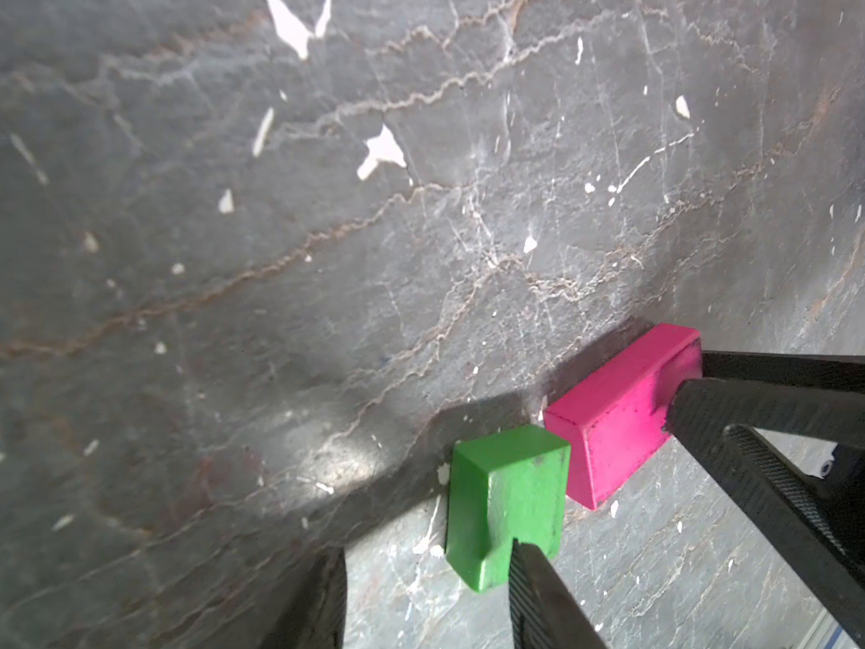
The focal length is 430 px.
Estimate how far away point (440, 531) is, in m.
0.112
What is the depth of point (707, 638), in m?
0.235
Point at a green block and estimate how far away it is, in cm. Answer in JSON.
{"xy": [508, 469], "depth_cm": 10.0}
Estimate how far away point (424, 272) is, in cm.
9.5
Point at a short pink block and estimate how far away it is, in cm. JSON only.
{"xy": [610, 416], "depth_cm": 11.7}
